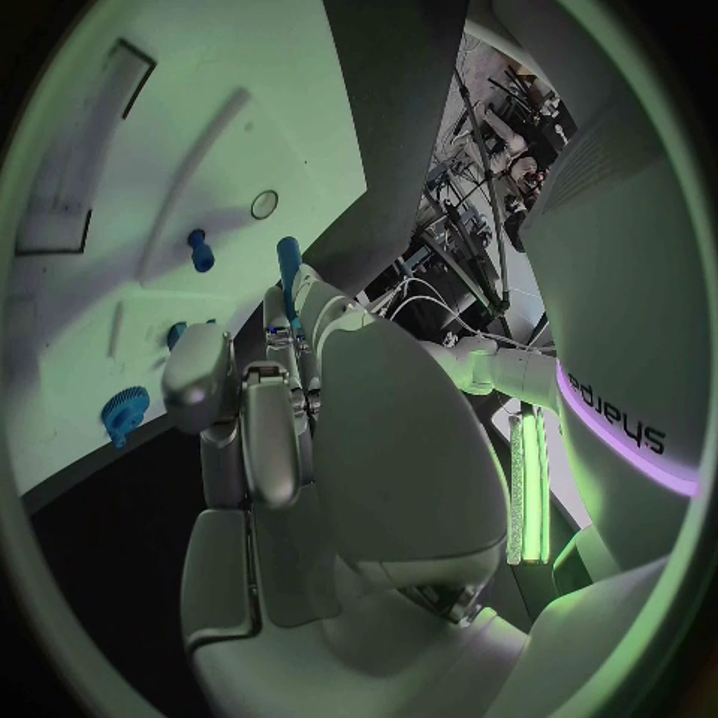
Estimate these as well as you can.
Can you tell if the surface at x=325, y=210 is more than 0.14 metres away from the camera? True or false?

True

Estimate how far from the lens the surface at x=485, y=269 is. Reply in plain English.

It's 0.585 metres away.

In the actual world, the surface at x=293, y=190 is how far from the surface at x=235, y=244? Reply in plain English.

0.056 metres or so.

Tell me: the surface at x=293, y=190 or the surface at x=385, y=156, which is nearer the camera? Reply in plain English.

The surface at x=293, y=190 sits closer.

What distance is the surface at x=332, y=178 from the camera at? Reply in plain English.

0.154 metres from the camera.

